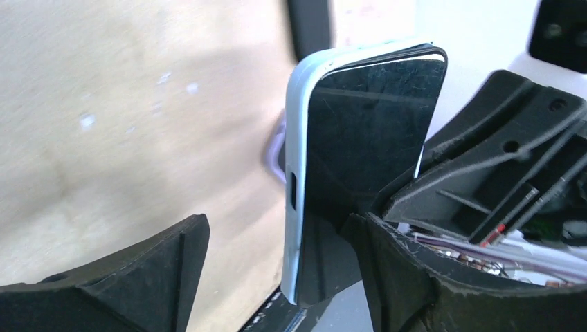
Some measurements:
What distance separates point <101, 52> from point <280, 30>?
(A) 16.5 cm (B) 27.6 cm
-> A
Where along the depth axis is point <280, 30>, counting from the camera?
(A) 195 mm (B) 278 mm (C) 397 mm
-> B
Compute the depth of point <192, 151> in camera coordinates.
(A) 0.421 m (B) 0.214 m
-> B
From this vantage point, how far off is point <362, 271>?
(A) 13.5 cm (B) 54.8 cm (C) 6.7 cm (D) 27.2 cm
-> A
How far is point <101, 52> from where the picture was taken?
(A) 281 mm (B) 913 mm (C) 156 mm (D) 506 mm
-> C
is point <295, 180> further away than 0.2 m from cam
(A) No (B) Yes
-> A
